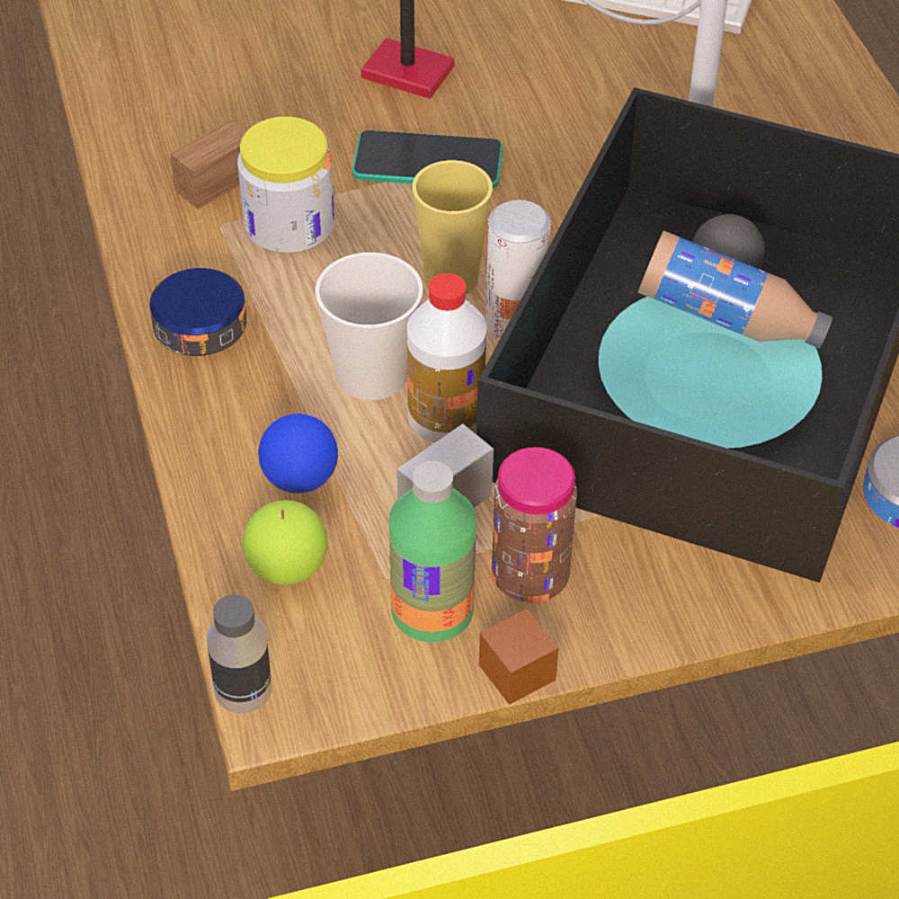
From the viewpoint of this shot, is the point at (208, 482) under 1 m away? Answer in JSON.
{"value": false}
Quick one: the jar at pixel (533, 524) or the plate at pixel (706, 377), which is farther out from the camera? Answer in JSON.
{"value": "plate"}
What's the as-the-crow-flies distance from the jar at pixel (533, 524) to the point at (118, 734), in m? Round it. Answer in JSON.
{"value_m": 1.3}
What's the depth to the bottle at pixel (432, 556), in m? Round it. Answer in JSON.
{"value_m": 1.5}
what depth is the ball at pixel (298, 453) at
[m] Round it. Answer in JSON.
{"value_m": 1.6}
what is distance of the point at (556, 768) to the camera
[m] Round it. Answer in JSON.
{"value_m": 2.6}
Determine the distance from the bottle at pixel (432, 556) to the plate at pixel (706, 377). [m] Round it. Answer in JSON.
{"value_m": 0.4}
